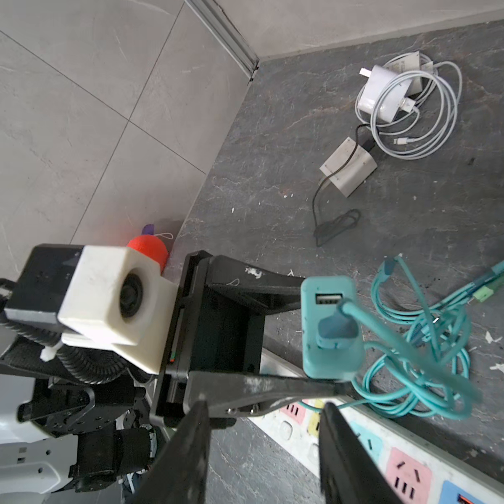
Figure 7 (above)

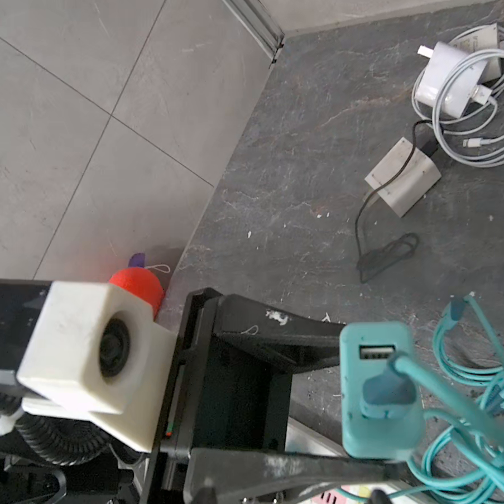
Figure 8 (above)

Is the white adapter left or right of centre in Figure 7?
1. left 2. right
2
